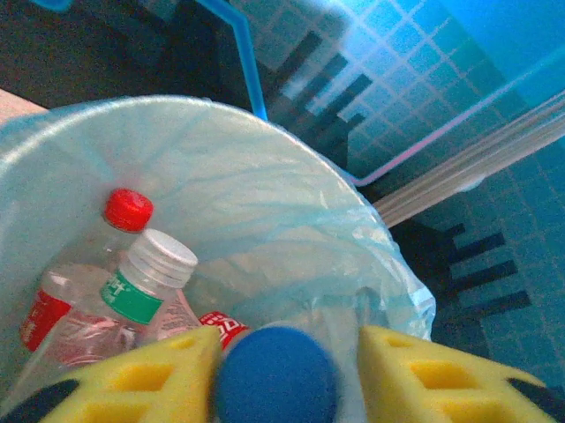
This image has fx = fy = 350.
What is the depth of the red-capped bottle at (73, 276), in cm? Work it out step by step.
Actual size ≈ 12.6 cm
Edge pixels: (20, 338), (144, 196)
Size in the image = √((144 - 20)² + (338 - 196)²) = 189 px
Distance = focal length · actual size / size in the image = 350 · 12.6 / 189 = 23.3 cm
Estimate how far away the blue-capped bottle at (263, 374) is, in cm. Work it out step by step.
Actual size ≈ 2.8 cm
Edge pixels: (217, 374), (338, 374)
Size in the image = 338 - 217 = 121 px
Distance = focal length · actual size / size in the image = 350 · 2.8 / 121 = 8.1 cm
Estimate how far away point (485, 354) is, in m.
0.439
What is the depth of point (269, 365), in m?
0.079
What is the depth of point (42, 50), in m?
0.397
